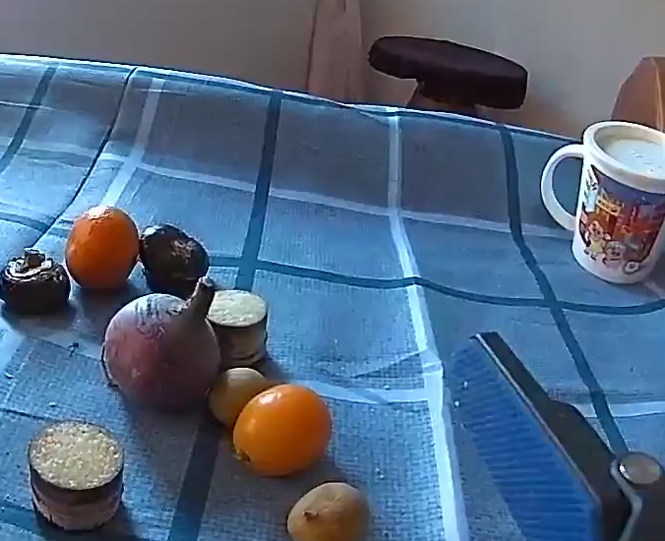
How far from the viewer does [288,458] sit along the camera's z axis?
0.229 metres

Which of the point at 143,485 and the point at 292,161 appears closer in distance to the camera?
the point at 143,485

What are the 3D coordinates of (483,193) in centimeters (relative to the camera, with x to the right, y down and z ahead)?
(12.6, -5.9, 48.8)

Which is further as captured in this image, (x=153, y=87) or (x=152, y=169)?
(x=153, y=87)

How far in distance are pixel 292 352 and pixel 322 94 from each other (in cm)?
232.8

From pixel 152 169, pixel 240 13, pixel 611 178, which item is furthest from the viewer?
pixel 240 13

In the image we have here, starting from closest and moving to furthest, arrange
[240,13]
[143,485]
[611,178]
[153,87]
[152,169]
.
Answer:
[143,485], [611,178], [152,169], [153,87], [240,13]

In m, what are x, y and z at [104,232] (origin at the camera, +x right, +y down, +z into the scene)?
(-0.120, -0.018, 0.305)

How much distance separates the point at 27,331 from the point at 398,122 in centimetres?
34.7

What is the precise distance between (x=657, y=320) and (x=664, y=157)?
4.84 inches

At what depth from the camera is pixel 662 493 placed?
75 millimetres

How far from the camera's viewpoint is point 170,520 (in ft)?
0.685

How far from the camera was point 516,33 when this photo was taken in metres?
2.297

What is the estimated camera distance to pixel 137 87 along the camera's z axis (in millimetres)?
483

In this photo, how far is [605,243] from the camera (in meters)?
0.424

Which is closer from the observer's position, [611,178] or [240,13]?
[611,178]

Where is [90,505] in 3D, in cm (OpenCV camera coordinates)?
(-7.7, 8.3, 18.4)

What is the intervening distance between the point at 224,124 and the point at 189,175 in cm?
6.0

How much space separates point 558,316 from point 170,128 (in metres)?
0.332

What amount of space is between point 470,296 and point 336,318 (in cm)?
9.8

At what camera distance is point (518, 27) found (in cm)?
228.1

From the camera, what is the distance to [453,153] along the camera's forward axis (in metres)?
0.497

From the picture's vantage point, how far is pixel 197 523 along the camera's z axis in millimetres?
210
